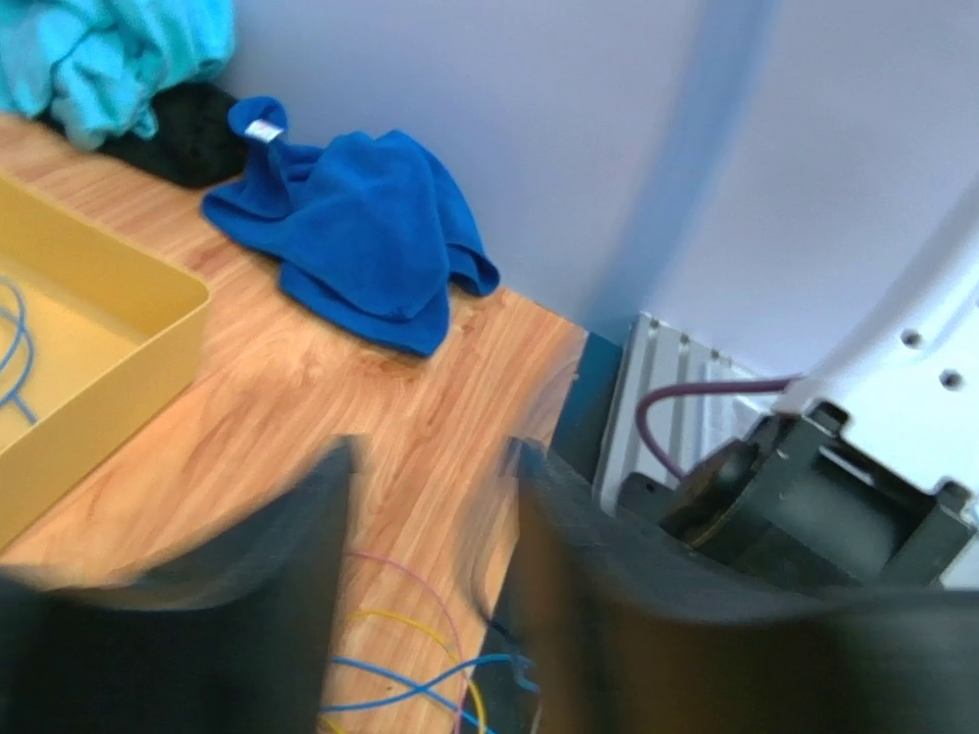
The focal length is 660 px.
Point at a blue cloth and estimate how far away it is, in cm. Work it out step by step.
Location: (351, 207)
Edges: (235, 105), (448, 309)
Apparent size = sqrt((448 - 235)**2 + (309 - 105)**2) = 295 px
Real size ~ 21.9 cm
Depth = focal length * real size / apparent size = 660 * 21.9 / 295 = 49.0 cm
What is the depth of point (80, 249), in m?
0.340
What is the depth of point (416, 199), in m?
0.467
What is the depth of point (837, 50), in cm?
43.1
